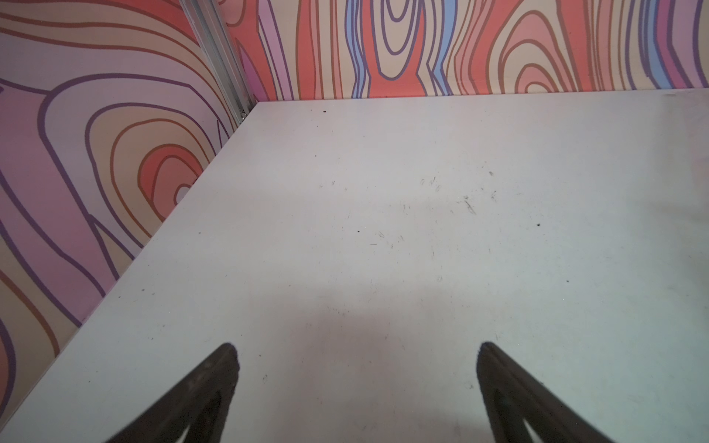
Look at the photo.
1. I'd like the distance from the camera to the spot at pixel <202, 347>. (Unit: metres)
0.177 m
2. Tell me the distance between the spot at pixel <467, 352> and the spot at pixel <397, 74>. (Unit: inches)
14.8 in
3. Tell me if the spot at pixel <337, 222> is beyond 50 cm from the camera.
no
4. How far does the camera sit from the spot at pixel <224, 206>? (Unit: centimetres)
27.1 cm
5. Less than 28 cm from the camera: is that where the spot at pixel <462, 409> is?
yes
